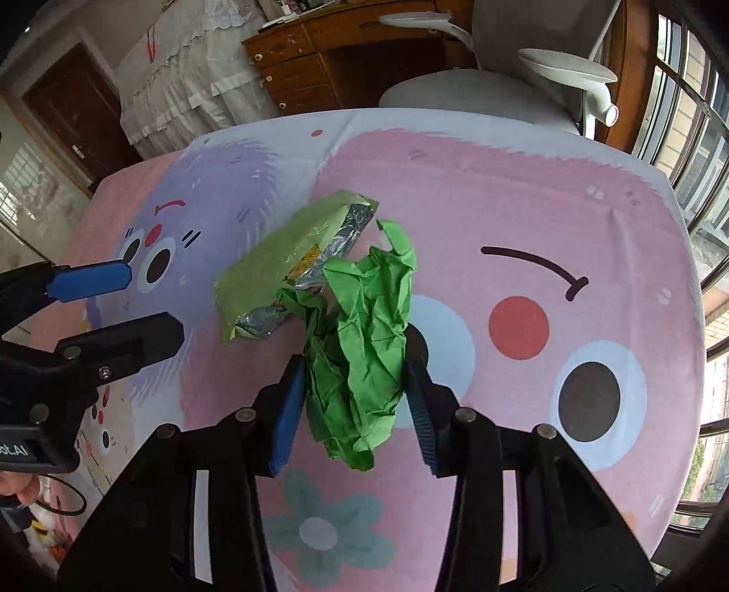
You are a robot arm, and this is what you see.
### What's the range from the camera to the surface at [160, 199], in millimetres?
328mm.

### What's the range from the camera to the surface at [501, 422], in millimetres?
111mm.

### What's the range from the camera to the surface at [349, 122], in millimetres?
261mm.

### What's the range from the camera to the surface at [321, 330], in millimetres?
122mm.

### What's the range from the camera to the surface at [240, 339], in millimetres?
174mm.

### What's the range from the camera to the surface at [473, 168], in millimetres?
187mm.

